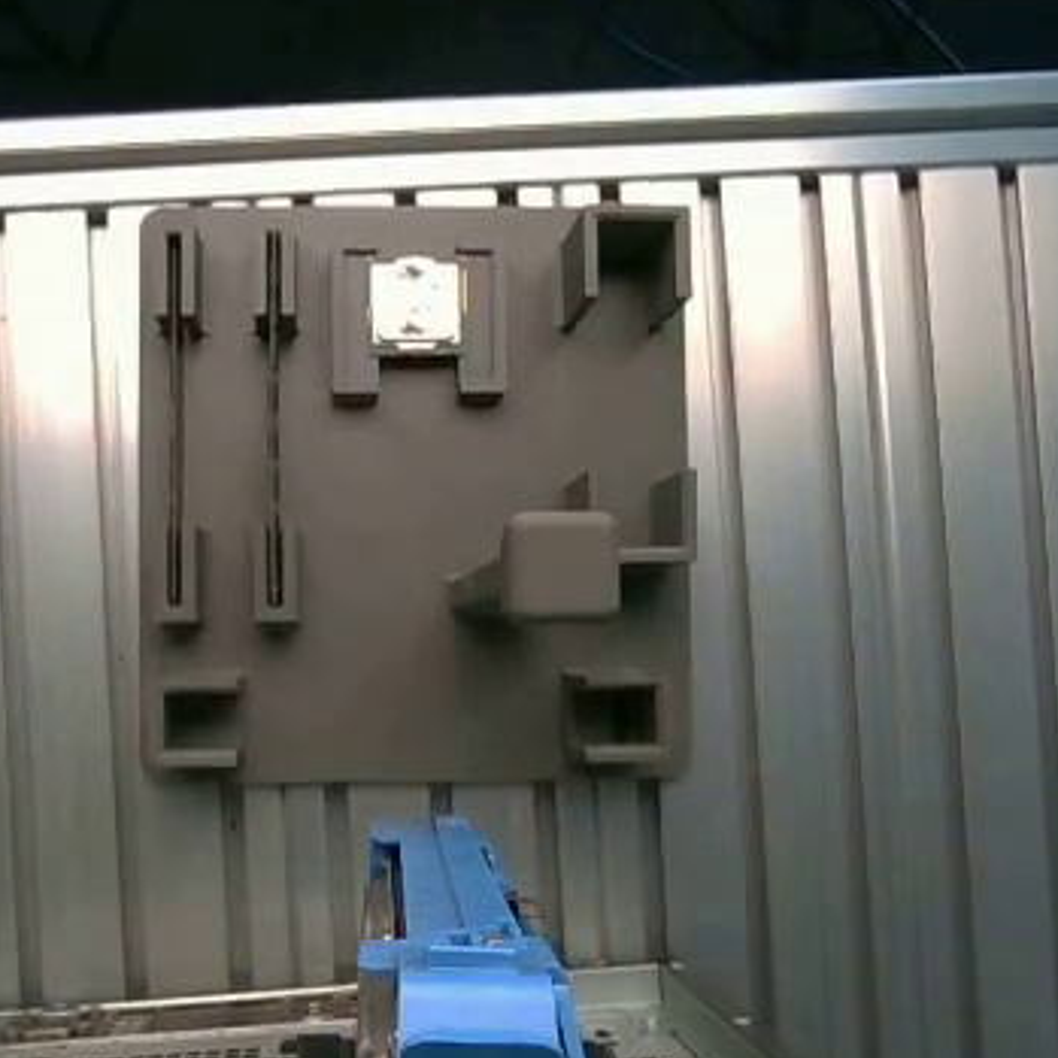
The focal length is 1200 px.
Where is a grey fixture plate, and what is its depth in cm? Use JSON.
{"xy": [416, 489], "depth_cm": 45.1}
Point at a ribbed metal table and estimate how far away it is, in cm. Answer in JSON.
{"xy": [965, 489], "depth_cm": 46.2}
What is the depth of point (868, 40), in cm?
129.5
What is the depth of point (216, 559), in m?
0.448
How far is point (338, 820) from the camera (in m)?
0.454
